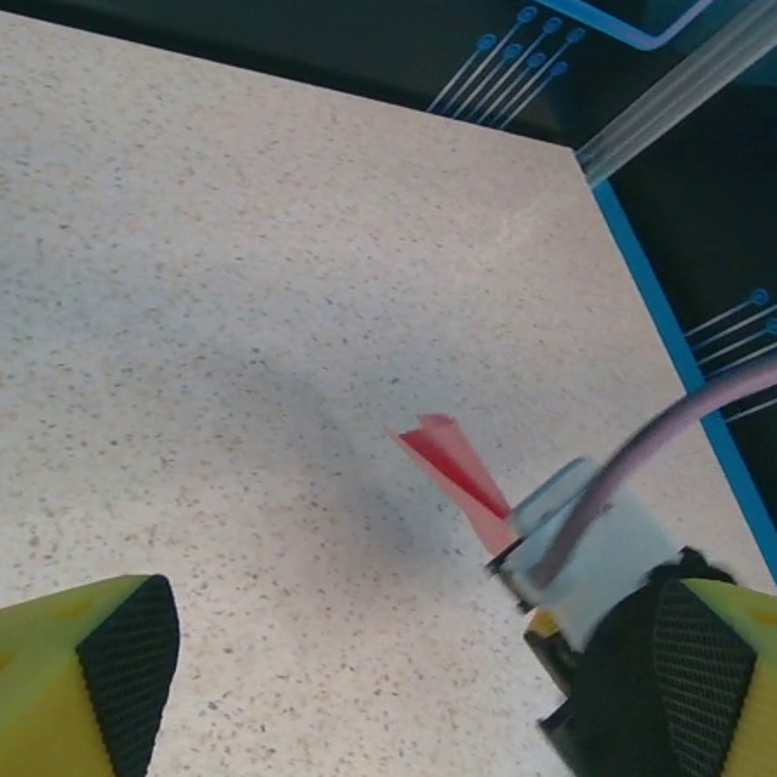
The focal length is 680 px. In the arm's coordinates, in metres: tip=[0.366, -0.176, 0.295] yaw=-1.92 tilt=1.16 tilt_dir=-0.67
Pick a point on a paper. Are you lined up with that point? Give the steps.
Paper: pixel (438, 446)
Where the gripper would land if lowered straight down: (28, 739)
Offset right in the image ≈ 0.144 m
Offset up in the image ≈ 0.142 m
Image right, in the arm's axes = (cos(yaw), sin(yaw)) = (cos(-1.92), sin(-1.92)) = (-0.342, -0.940)
Image up, in the arm's axes = (-sin(yaw), cos(yaw)) = (0.940, -0.342)
Move = offset right × image right + offset up × image up = 0.144 × (-0.342, -0.940) + 0.142 × (0.940, -0.342) = (0.084, -0.184) m
New position = tip + move = (0.366, -0.176) + (0.084, -0.184) = (0.450, -0.360) m
Length of the move = √(0.084² + (-0.184)²) = 0.202 m
Lined up (within 0.02 m)? 0.202 ≥ 0.02, so no
